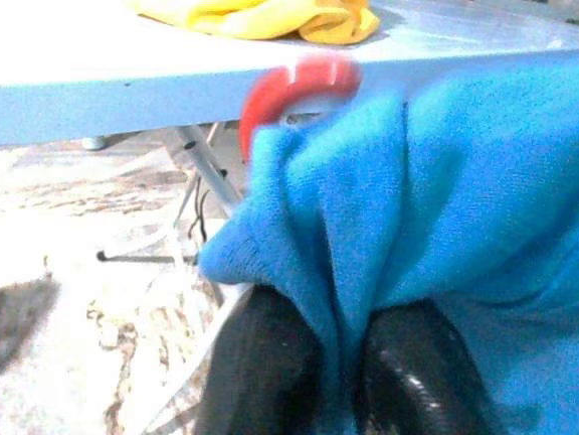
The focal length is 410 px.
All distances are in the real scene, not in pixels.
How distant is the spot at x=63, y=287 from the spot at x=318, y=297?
~115 cm

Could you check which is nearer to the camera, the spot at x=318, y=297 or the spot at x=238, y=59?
The spot at x=318, y=297

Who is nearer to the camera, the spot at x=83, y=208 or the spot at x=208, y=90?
The spot at x=208, y=90

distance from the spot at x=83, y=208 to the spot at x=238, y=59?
~116 cm

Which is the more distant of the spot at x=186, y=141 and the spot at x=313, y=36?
The spot at x=186, y=141

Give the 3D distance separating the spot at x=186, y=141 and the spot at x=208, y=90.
~28 cm

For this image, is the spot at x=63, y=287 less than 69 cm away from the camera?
No

